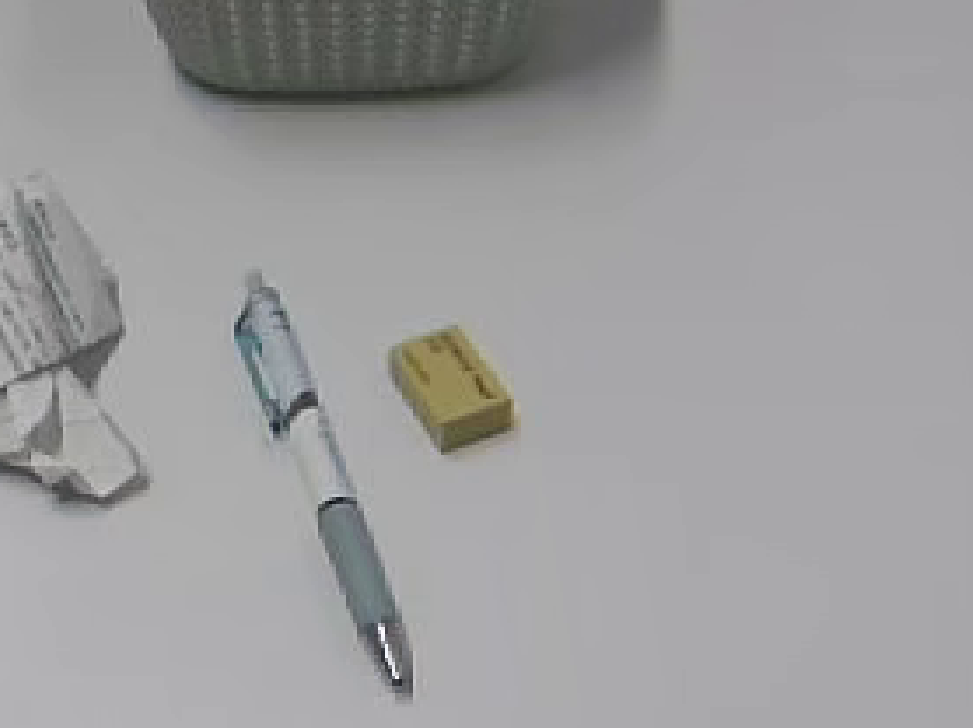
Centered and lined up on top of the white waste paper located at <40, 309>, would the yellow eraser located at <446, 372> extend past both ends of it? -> No
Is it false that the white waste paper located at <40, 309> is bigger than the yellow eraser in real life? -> No
